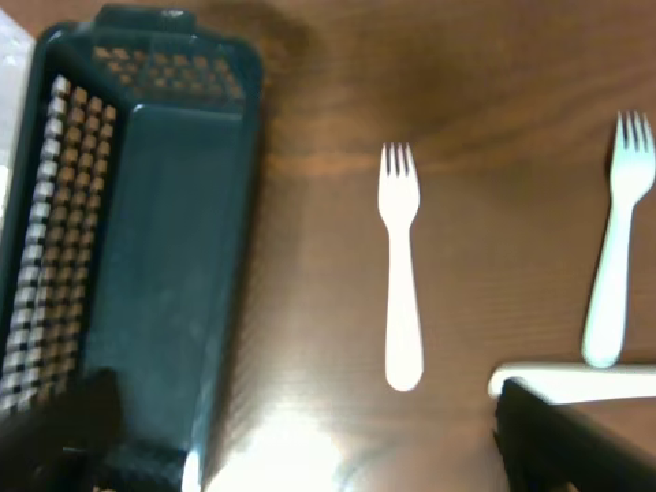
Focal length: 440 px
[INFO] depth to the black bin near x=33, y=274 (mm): 246
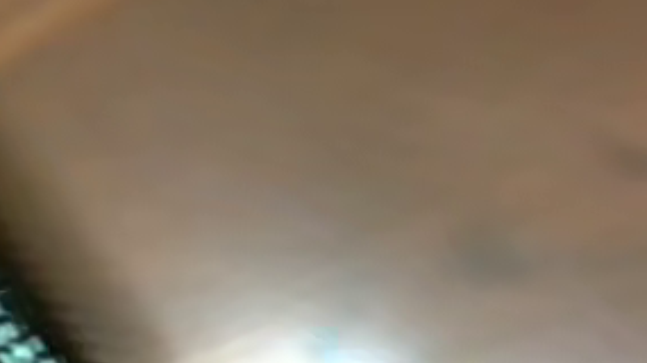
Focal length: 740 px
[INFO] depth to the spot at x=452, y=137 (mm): 349
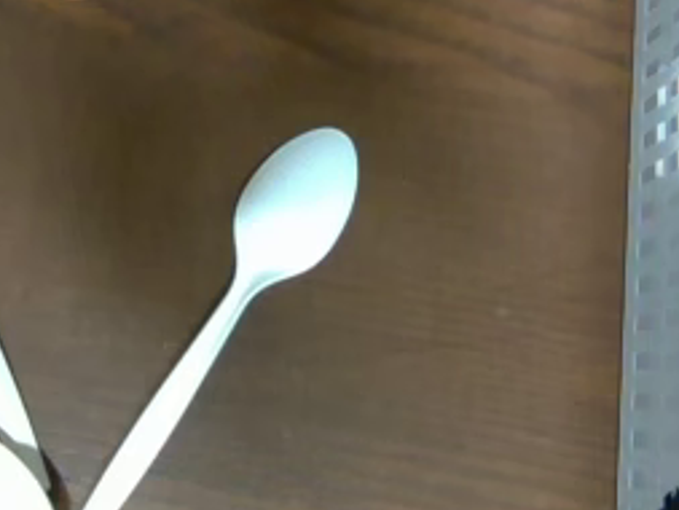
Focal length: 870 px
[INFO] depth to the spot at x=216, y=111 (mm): 315
